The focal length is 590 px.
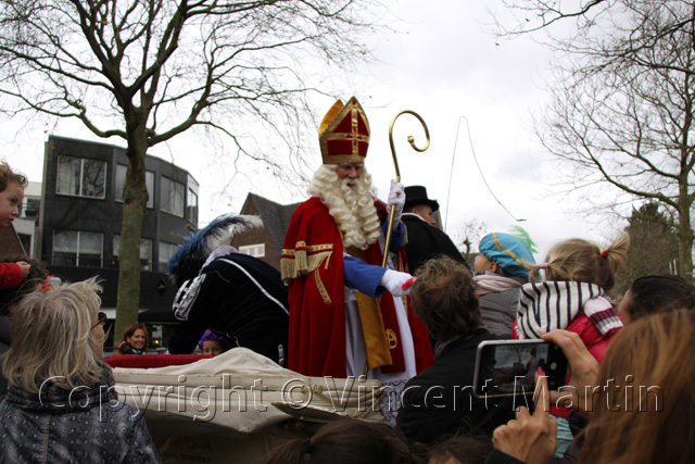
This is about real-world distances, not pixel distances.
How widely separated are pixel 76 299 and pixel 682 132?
48.8 feet

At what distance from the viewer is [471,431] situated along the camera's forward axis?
5.87 ft

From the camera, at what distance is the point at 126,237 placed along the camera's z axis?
10.8 metres

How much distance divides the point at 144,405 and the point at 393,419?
129 cm

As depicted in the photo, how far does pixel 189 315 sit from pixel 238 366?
1304 millimetres

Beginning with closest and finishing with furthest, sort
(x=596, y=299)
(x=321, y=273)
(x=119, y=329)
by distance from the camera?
(x=596, y=299)
(x=321, y=273)
(x=119, y=329)

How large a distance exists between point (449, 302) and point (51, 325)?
1.41 metres

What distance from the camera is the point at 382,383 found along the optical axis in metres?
3.25

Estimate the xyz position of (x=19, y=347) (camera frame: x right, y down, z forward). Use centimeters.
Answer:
(-116, 41, 210)

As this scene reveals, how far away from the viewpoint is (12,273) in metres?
2.81

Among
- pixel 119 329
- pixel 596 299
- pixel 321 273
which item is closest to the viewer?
pixel 596 299

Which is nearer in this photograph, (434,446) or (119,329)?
(434,446)

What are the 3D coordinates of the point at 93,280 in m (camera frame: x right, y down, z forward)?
(-1.03, 0.20, 2.41)

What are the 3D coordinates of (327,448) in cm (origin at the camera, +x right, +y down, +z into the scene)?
(-5, 49, 134)

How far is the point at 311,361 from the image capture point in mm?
3203

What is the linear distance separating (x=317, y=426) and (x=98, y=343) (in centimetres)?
89

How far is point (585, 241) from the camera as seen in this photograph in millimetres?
2283

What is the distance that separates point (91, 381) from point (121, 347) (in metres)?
4.99

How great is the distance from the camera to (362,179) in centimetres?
378

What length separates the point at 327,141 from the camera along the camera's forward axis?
12.2 ft

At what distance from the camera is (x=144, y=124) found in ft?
37.1

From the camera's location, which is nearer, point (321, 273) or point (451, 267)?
point (451, 267)

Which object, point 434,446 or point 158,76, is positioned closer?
point 434,446
